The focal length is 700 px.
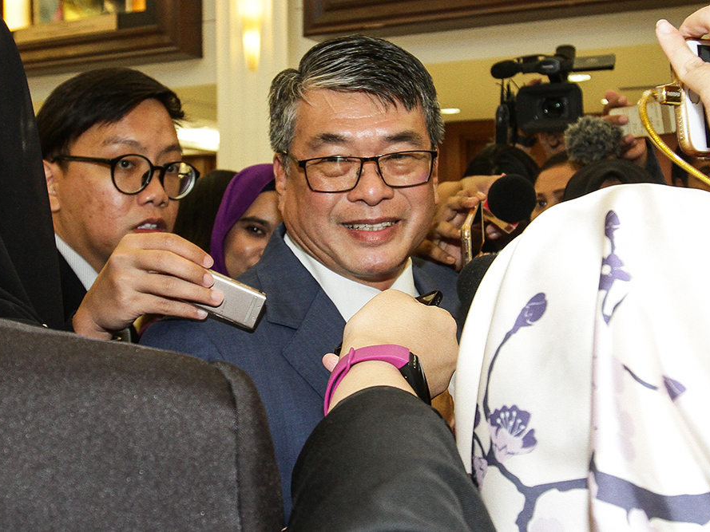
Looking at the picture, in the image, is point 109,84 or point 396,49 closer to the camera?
point 396,49

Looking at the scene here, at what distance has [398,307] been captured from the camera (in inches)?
30.9

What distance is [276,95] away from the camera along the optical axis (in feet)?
4.82

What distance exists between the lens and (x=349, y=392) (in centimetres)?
61

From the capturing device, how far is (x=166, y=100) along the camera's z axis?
5.89 feet

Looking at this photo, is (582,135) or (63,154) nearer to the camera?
(63,154)

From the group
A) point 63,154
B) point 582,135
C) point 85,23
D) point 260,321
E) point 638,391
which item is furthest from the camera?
point 85,23

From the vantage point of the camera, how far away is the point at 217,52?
3954 millimetres

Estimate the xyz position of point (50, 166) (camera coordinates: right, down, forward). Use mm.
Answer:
(-736, -241, 1685)

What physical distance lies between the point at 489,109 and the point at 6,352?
203 inches

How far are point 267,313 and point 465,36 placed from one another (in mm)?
2743

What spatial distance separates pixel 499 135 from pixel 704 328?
2.13 meters

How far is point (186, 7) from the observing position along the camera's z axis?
3937mm

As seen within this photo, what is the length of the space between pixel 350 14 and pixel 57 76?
2.09 meters

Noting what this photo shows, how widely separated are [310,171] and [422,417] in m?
0.92

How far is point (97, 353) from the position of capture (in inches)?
15.3

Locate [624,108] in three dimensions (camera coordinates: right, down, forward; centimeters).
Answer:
(76, -45, 198)

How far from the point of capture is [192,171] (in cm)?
186

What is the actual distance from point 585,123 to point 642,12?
1.56 metres

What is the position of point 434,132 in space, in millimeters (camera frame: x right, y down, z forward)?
(168, -285, 1484)

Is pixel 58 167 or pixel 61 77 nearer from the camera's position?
pixel 58 167

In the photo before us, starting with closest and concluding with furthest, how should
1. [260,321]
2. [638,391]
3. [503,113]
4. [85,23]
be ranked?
[638,391] → [260,321] → [503,113] → [85,23]

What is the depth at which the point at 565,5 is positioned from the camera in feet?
10.5
